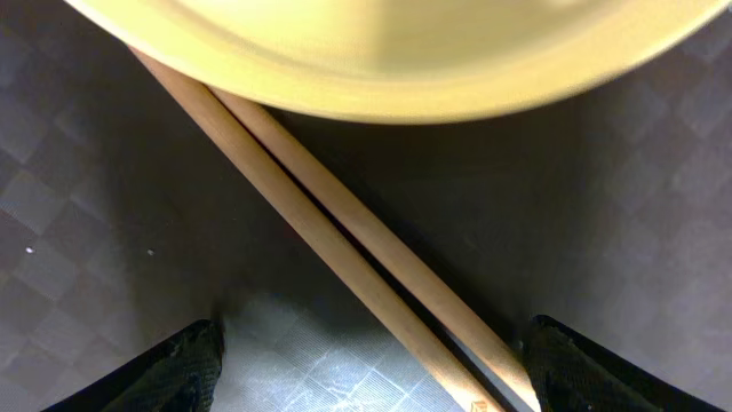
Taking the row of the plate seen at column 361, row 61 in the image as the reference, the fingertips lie below it.
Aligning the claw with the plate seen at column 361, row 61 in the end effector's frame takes 0.1 centimetres left and 6.5 centimetres up.
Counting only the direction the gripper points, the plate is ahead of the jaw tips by 1.9 centimetres.
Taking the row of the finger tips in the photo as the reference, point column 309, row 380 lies below it.
